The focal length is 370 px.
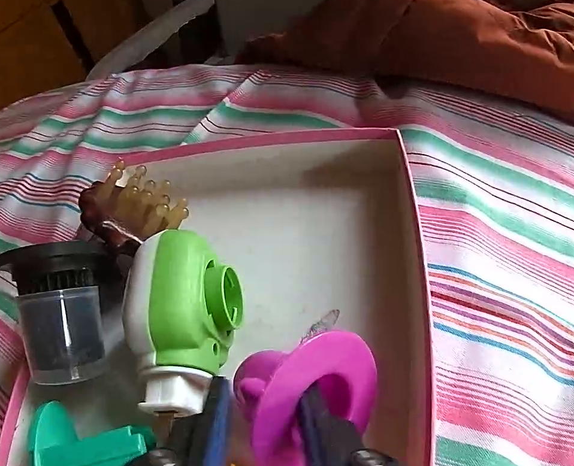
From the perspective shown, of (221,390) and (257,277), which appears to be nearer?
(221,390)

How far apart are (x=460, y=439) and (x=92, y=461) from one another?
0.14 meters

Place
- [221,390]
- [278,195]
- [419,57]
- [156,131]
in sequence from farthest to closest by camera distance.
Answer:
[156,131] > [419,57] > [278,195] > [221,390]

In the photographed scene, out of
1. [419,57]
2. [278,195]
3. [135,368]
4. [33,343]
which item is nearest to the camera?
[33,343]

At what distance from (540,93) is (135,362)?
0.34 meters

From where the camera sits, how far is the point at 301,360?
103mm

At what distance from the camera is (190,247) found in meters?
0.14

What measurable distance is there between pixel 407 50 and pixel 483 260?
17.7 cm

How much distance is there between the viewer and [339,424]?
88 mm

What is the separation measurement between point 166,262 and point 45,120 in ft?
1.40

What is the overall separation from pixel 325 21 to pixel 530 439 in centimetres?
30.9

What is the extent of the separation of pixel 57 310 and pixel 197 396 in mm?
76

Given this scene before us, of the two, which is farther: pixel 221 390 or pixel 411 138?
pixel 411 138

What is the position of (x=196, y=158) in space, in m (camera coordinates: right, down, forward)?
(-0.057, -0.049, 0.229)

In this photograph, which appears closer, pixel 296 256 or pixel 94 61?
pixel 296 256

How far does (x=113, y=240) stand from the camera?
0.16m

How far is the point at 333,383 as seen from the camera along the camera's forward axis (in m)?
0.11

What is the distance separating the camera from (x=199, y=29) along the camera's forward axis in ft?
2.88

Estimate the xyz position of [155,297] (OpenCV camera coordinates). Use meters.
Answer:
(-0.048, 0.023, 0.127)

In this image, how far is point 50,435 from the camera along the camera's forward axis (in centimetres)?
11.9

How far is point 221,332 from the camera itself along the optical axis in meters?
0.14

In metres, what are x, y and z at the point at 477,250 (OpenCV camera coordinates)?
(0.099, 0.006, 0.173)

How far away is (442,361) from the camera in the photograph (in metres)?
0.14
